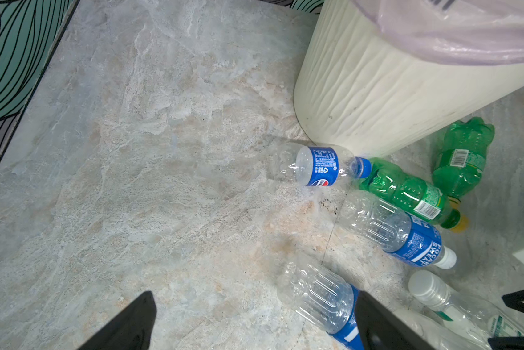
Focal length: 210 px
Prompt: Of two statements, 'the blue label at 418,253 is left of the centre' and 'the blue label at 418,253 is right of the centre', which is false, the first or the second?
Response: the first

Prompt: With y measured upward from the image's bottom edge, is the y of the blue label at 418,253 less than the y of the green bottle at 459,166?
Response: yes

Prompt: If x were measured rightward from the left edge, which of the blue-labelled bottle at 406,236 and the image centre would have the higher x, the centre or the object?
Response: the object

